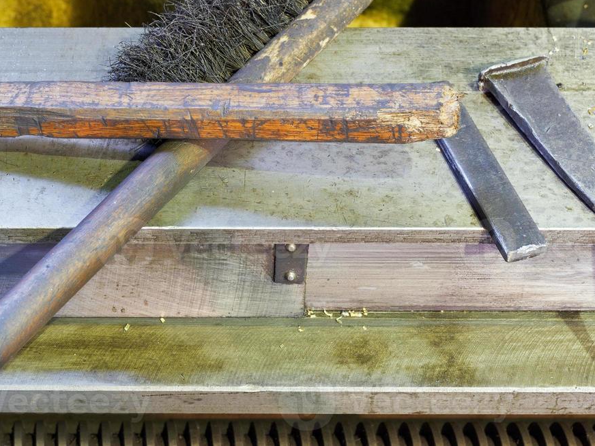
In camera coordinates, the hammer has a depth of 64 centimetres.
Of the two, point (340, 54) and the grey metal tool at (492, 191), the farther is point (340, 54).
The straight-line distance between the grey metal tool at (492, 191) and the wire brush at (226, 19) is 17 centimetres.
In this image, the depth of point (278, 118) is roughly 63 centimetres.
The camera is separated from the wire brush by 70 centimetres.
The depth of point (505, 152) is 68 centimetres.
